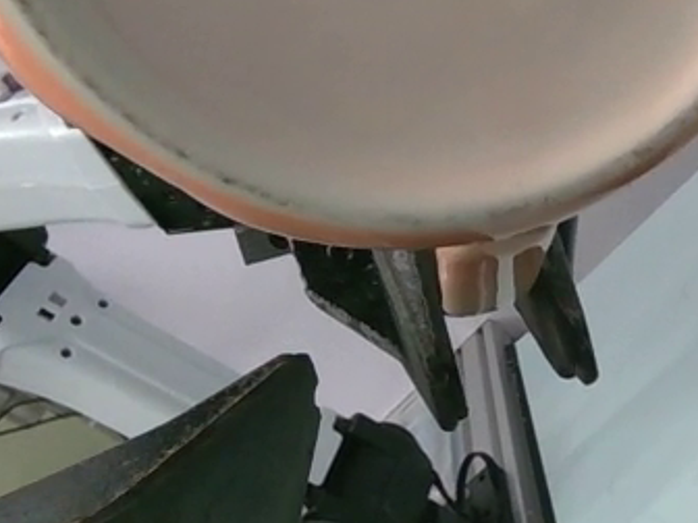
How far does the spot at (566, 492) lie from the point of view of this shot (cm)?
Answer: 58.0 centimeters
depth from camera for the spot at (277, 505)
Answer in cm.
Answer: 13.0 centimeters
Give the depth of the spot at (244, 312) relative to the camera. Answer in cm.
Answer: 87.0 centimeters
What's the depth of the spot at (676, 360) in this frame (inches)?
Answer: 22.4 inches
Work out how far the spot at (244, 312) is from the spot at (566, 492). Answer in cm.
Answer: 38.9 centimeters
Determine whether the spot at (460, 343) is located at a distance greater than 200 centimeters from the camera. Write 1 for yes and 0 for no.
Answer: 0
